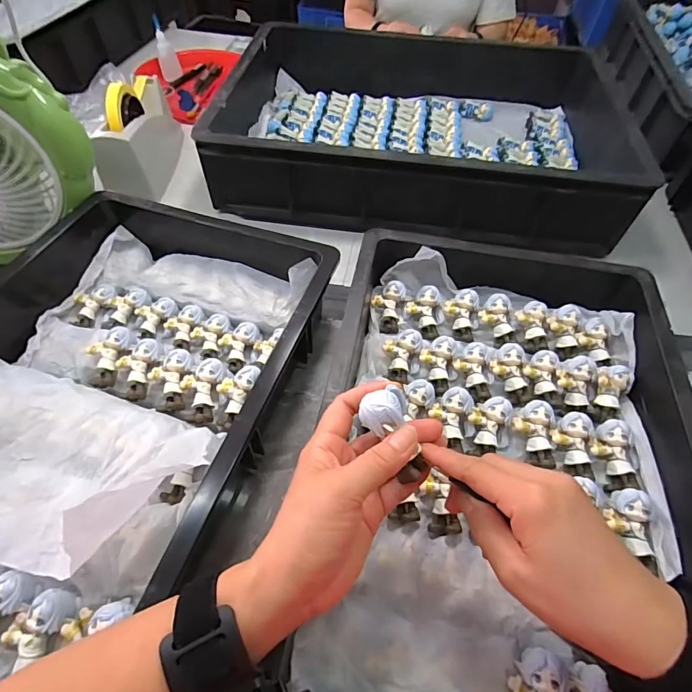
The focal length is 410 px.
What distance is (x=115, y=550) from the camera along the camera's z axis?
0.303 meters

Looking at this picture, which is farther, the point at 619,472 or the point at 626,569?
the point at 619,472

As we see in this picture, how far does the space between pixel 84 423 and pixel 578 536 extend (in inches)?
14.44

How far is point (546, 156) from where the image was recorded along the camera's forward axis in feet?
2.207

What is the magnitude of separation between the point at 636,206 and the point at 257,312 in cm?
48.8

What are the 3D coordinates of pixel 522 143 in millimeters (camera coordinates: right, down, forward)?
(295, -339, 692)

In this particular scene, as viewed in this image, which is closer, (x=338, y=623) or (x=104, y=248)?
(x=338, y=623)

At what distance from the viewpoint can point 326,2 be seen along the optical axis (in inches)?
71.37

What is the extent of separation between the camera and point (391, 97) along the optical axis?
760mm

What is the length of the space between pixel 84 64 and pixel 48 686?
38.79 inches

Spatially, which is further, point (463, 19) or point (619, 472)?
point (463, 19)

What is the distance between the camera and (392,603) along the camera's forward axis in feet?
1.018

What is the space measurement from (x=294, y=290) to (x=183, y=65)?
2.282 ft

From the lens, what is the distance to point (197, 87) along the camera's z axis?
0.796 meters

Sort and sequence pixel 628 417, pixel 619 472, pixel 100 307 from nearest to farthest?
pixel 619 472
pixel 628 417
pixel 100 307

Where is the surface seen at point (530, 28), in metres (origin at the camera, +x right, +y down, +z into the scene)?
(0.828, -1.427, 1.860)

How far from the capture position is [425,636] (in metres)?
0.298

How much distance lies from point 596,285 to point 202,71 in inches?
32.60

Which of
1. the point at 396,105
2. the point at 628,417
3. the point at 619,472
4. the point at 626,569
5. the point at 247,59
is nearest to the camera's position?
the point at 626,569

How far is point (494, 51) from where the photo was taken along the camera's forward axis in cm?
72.5

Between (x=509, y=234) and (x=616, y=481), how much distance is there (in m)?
0.342

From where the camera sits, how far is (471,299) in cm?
46.2

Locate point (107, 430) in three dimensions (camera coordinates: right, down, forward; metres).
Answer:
(-0.201, 0.071, 0.349)
